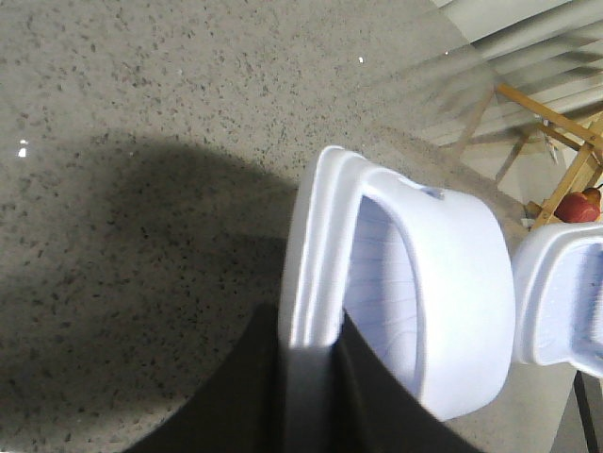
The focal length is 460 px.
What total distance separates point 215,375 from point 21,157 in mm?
113

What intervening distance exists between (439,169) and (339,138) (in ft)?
0.720

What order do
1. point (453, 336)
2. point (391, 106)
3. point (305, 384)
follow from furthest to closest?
point (391, 106), point (453, 336), point (305, 384)

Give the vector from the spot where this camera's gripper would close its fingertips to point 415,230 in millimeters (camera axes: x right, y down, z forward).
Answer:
(33, -26, 19)

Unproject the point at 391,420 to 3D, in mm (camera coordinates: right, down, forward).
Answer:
(13, 32, 70)

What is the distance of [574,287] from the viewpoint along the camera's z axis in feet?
0.770

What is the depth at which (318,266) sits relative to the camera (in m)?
0.105

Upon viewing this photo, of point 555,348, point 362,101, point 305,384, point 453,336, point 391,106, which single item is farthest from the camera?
point 391,106

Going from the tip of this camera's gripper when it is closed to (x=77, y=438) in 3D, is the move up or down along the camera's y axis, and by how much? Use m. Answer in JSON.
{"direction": "down", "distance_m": 0.039}

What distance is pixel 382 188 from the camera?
134 millimetres

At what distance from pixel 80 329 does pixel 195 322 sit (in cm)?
4.9

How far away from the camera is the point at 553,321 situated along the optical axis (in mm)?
232

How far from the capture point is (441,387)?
13.7 cm

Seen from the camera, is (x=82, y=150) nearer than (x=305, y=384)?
No

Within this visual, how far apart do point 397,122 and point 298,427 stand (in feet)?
1.239

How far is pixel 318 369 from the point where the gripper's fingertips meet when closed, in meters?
0.022

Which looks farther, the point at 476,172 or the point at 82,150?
the point at 476,172

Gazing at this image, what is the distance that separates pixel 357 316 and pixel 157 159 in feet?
0.341

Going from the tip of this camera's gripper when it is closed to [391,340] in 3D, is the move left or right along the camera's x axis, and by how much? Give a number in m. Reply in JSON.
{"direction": "right", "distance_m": 0.032}

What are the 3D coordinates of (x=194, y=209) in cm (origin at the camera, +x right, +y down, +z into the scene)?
(-4.8, 0.1, 20.6)

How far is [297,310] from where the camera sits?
0.323 feet

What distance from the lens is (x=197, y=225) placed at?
0.205 metres

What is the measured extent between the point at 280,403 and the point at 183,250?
11.6 centimetres

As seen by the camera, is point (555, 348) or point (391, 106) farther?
point (391, 106)

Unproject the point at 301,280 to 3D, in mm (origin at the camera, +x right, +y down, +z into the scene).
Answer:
(0, 16, 103)

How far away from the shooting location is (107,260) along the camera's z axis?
0.550 ft

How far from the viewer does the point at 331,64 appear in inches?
13.69
